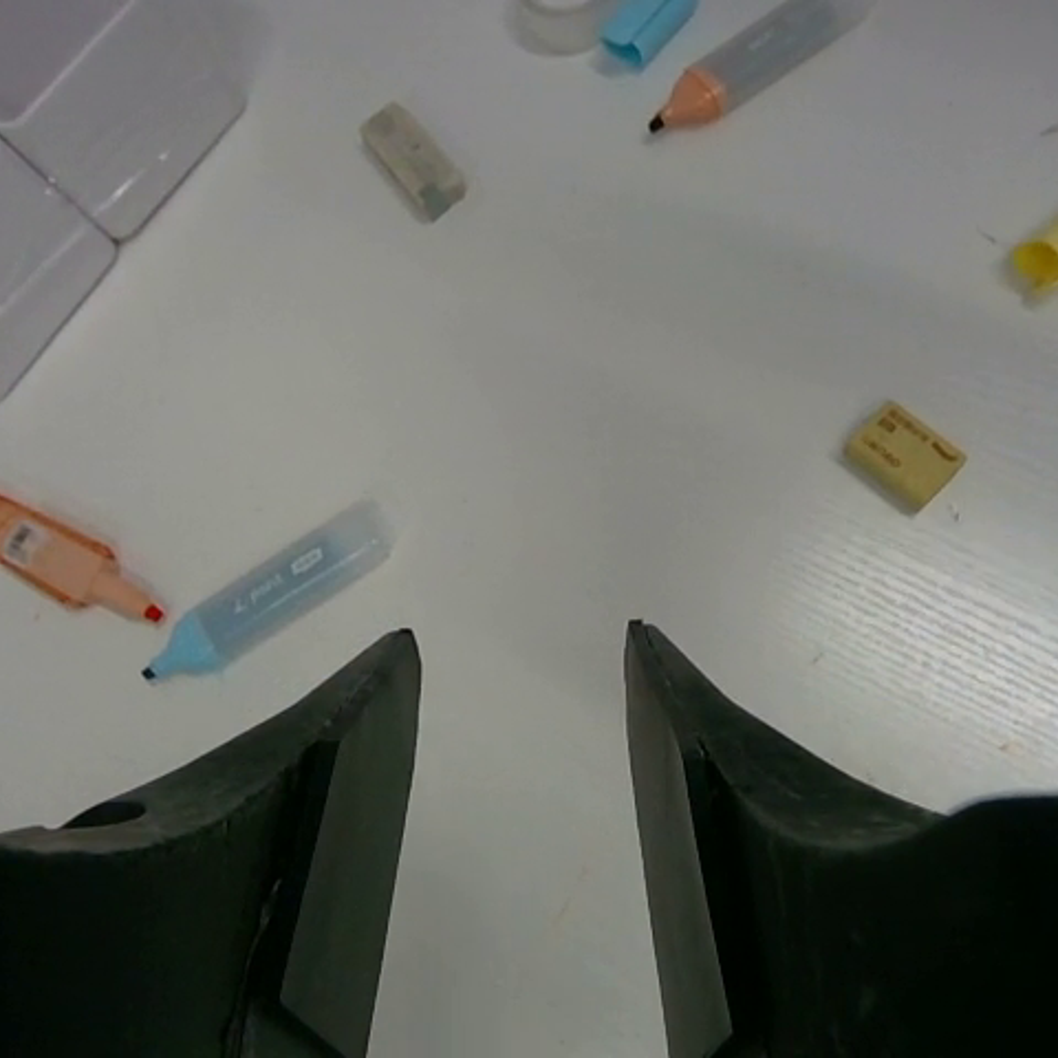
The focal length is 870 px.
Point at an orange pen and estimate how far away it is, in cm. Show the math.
Location: (58, 560)
Endpoints: (38, 589), (69, 528)
Size in the image = √((69 − 38)² + (589 − 528)²) = 68 px
True size ≈ 2.6 cm
Depth = focal length × true size / size in the image = 870 × 2.6 / 68 = 33.3 cm
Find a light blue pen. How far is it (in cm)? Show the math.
Location: (338, 552)
Endpoints: (145, 677), (384, 523)
Size in the image = √((384 − 145)² + (677 − 523)²) = 284 px
True size ≈ 10.3 cm
Depth = focal length × true size / size in the image = 870 × 10.3 / 284 = 31.6 cm
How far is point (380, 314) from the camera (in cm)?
34.9
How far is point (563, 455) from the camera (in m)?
0.317
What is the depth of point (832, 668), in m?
0.279
